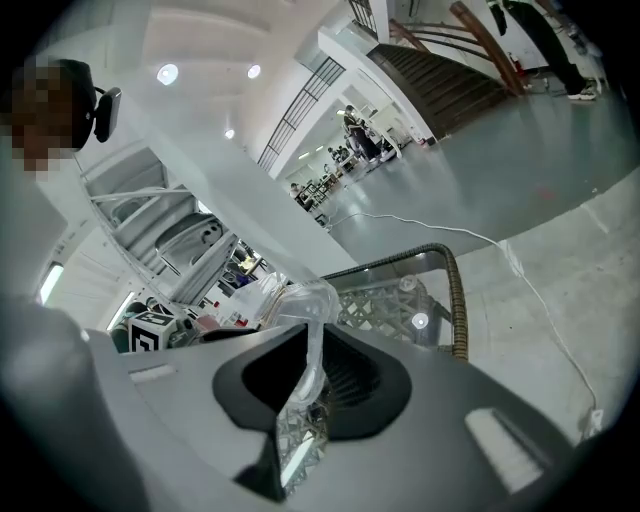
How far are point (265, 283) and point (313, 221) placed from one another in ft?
2.087

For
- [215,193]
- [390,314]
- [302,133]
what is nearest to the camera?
[390,314]

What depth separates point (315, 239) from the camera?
2.353 ft

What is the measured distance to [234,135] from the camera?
16.547 feet

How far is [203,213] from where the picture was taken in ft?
2.316

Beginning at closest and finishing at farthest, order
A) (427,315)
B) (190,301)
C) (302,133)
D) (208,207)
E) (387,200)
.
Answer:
(427,315) < (208,207) < (190,301) < (387,200) < (302,133)

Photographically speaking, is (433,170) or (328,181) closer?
(433,170)

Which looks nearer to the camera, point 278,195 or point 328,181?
point 278,195

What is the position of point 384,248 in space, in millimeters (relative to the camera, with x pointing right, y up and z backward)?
(417, 4, -896)

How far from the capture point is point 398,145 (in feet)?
7.266

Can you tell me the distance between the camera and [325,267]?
70.4 centimetres

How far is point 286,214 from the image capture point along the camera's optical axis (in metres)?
0.657

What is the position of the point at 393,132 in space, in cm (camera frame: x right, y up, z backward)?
(147.0, 225.6, -231.7)

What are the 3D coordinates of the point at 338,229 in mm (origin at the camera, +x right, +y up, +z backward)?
(249, 233, -1774)

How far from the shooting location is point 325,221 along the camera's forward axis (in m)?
2.473

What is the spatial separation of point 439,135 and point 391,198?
3.785ft

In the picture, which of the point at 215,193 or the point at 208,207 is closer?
the point at 215,193

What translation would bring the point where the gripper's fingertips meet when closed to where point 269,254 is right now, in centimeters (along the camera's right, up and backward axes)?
(-21.6, 2.8, -57.9)

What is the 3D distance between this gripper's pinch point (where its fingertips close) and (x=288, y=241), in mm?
536

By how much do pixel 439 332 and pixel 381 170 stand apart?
8.406ft

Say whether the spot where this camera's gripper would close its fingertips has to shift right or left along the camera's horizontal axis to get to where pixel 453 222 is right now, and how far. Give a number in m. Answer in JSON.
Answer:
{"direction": "right", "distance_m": 0.675}

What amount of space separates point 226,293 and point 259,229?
14.637 ft

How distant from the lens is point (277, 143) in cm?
512.6

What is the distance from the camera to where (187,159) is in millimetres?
440

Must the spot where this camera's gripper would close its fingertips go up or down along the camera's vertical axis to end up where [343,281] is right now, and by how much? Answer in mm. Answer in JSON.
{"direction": "down", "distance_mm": 30}

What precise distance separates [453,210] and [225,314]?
127.9cm

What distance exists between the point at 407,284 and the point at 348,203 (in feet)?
7.091
